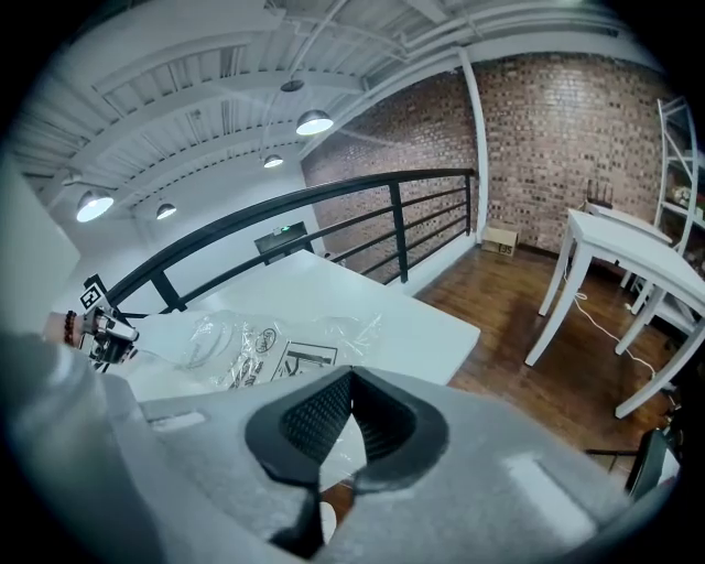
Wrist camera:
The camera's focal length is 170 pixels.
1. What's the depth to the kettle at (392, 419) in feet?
Not in view.
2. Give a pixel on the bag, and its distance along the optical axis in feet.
(259, 336), 0.8 ft
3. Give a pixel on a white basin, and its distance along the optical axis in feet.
No white basin in view.
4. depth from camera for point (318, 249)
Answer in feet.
Roughly 21.8 ft.
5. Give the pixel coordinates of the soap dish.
Not visible.
